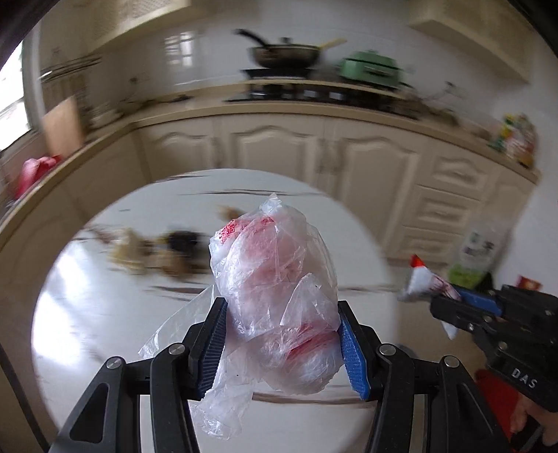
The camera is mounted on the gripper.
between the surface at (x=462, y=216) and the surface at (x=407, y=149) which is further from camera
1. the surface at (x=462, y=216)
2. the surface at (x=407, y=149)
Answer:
1. the surface at (x=462, y=216)
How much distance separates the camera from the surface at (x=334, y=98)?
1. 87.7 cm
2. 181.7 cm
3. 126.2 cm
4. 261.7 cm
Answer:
1. 87.7 cm
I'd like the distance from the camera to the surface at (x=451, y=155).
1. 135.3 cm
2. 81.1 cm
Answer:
2. 81.1 cm
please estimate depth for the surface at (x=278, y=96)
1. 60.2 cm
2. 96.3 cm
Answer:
2. 96.3 cm
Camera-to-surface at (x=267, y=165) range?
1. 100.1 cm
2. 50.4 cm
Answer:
1. 100.1 cm
